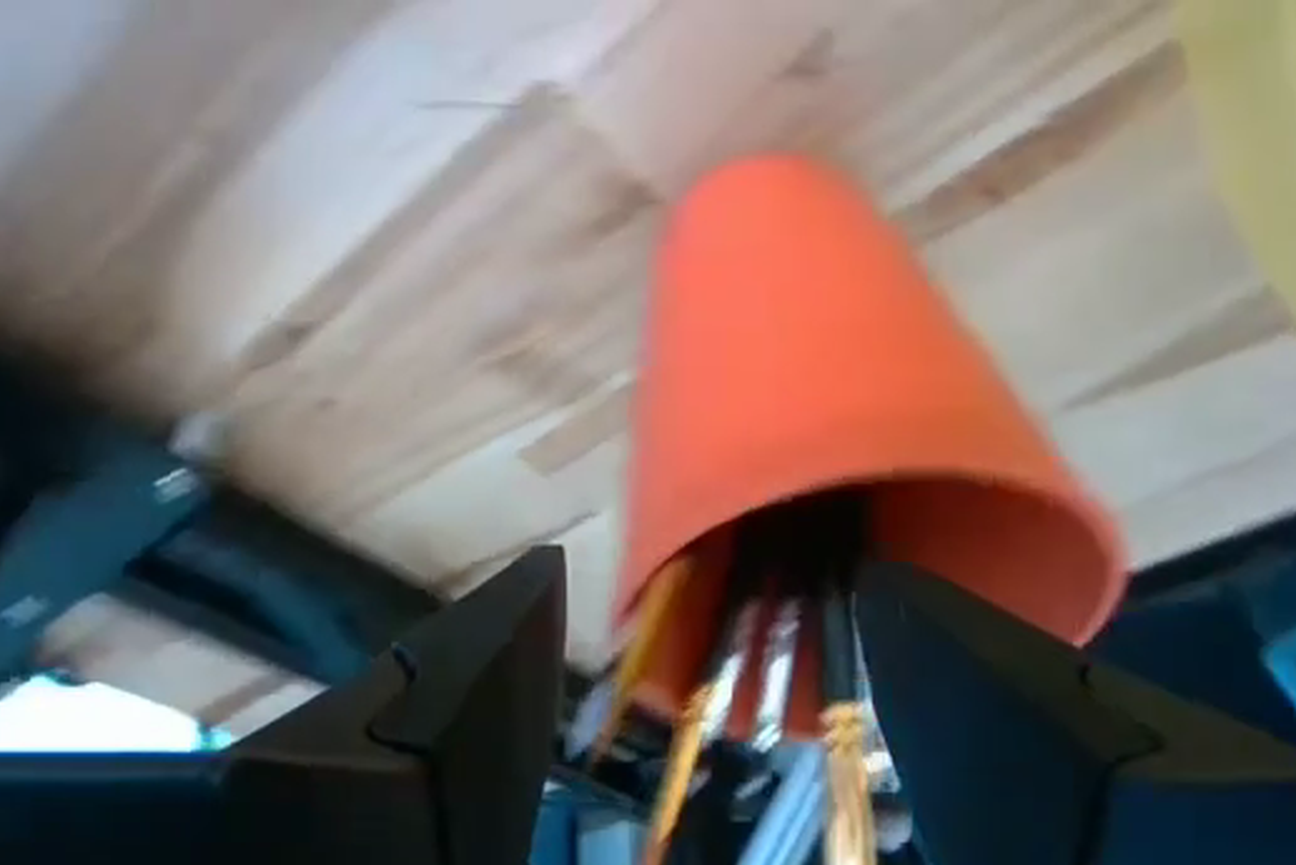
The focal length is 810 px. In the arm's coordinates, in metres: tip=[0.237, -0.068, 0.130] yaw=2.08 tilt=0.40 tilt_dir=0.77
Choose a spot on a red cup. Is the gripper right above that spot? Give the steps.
Red cup: pixel (833, 427)
Going straight down, the gripper lands at: (687, 486)
Error right in the image ≈ 0.020 m
Error up in the image ≈ 0.013 m
Image right, in the arm's axes = (cos(yaw), sin(yaw)) = (cos(2.08), sin(2.08)) = (-0.487, 0.873)
Image up, in the arm's axes = (-sin(yaw), cos(yaw)) = (-0.873, -0.487)
Move = error right × image right + error up × image up = 0.020 × (-0.487, 0.873) + 0.013 × (-0.873, -0.487) = (-0.021, 0.011) m
New position = tip + move = (0.237, -0.068) + (-0.021, 0.011) = (0.216, -0.057) m
Distance to move = √((-0.021)² + 0.011²) = 0.024 m
Lined up (within 0.02 m)? 0.024 ≥ 0.02, so no
